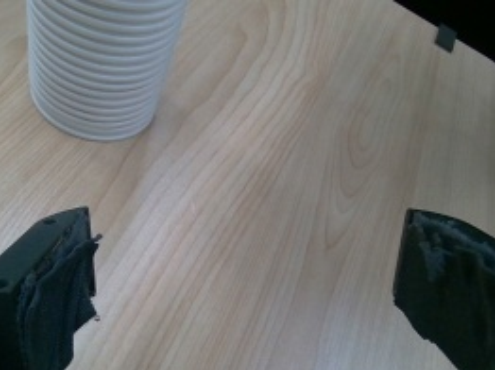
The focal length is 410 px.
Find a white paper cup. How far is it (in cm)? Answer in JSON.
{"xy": [102, 42], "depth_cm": 17.7}
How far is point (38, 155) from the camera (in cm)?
21.2
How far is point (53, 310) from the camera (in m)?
0.078
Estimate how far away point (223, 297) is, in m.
0.204
